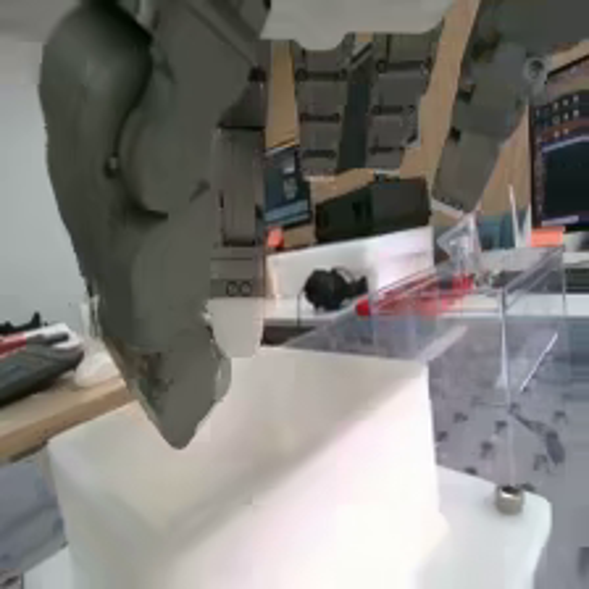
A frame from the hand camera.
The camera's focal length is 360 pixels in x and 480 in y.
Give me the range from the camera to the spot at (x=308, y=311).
1.15 metres

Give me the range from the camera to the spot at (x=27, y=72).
2.62 metres

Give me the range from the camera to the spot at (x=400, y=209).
1.30 metres

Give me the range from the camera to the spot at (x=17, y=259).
2.49 metres

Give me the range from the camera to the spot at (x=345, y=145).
1.51 metres

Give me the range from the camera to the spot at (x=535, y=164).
0.97 metres

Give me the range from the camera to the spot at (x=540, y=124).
0.96 metres

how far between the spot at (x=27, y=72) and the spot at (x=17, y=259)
1.05 metres

